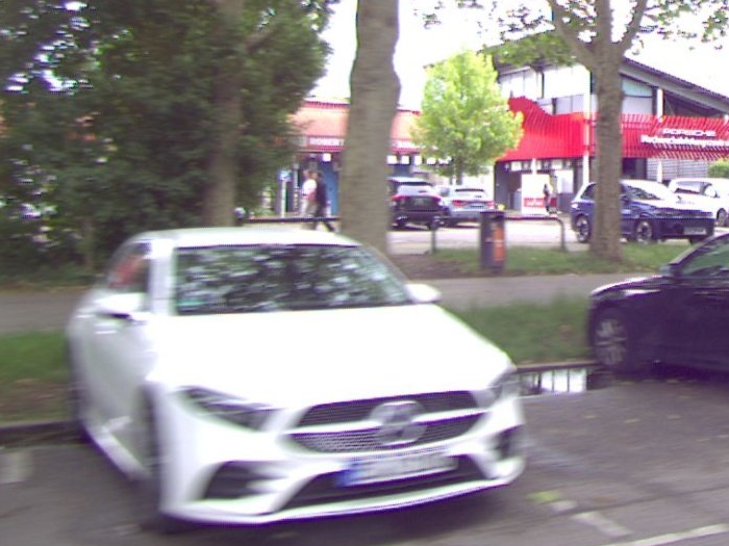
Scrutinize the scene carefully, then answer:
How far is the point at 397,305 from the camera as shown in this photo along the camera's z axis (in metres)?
5.97

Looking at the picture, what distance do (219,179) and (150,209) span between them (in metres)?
1.15

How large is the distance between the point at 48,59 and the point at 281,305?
14154mm

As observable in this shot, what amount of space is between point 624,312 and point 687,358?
36.6 inches

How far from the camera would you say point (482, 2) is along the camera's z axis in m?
26.7

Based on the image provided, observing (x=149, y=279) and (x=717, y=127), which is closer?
(x=149, y=279)

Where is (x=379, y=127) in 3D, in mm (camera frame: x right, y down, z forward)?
(170, -1405, 10455)

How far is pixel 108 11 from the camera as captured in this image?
16.2m

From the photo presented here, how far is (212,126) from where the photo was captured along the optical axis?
54.4ft

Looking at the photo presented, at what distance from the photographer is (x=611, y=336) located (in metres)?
9.96

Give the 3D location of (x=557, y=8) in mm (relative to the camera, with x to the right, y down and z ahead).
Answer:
(4100, -5454, 21487)

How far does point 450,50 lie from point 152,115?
85.8 ft

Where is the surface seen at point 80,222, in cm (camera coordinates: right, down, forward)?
(-403, -76, 1629)

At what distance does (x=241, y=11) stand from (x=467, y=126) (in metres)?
21.0

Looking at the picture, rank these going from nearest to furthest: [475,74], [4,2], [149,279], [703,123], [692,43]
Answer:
[149,279] → [4,2] → [692,43] → [475,74] → [703,123]

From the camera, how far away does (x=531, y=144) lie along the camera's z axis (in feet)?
161

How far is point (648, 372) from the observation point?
9278mm

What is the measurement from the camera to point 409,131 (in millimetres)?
41343

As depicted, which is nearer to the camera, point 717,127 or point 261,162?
point 261,162

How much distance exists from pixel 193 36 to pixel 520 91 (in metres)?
35.3

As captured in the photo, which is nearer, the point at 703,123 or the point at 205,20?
the point at 205,20

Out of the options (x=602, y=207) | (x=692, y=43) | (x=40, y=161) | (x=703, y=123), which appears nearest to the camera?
(x=40, y=161)

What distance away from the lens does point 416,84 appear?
40.8 metres
